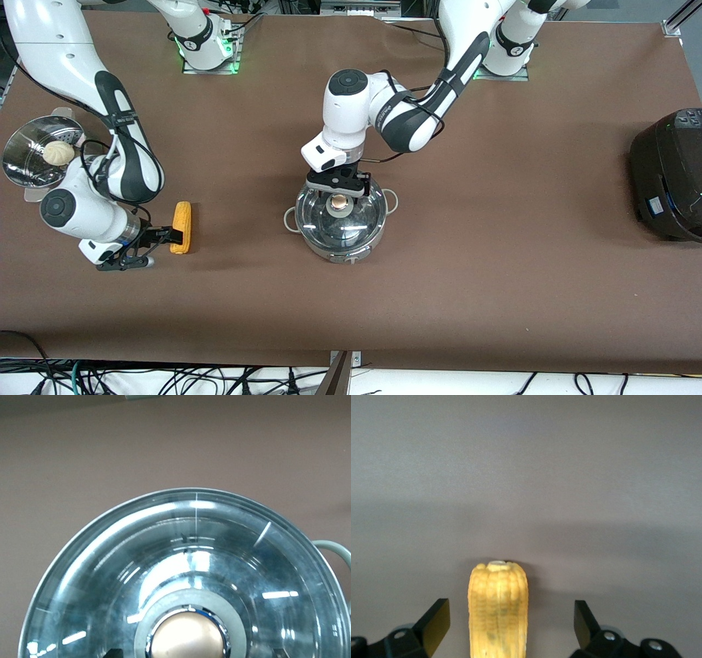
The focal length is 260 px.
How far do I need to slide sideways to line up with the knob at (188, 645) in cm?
Left by 0.5 centimetres.
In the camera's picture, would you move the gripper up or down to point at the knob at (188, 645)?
Up.
